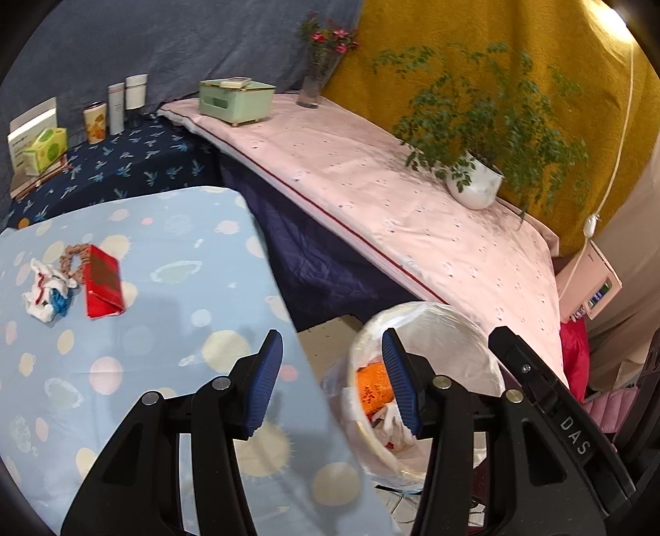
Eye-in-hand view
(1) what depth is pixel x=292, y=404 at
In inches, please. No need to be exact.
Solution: Approximately 9 inches.
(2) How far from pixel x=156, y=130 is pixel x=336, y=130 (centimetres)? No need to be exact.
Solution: Approximately 63 centimetres.
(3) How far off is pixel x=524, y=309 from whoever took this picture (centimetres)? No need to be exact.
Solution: Approximately 41 centimetres.
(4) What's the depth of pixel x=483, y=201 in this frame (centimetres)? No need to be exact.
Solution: Approximately 59 centimetres.
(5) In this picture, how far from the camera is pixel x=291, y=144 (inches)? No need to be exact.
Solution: Approximately 23 inches.
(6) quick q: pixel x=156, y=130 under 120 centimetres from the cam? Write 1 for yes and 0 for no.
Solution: 1
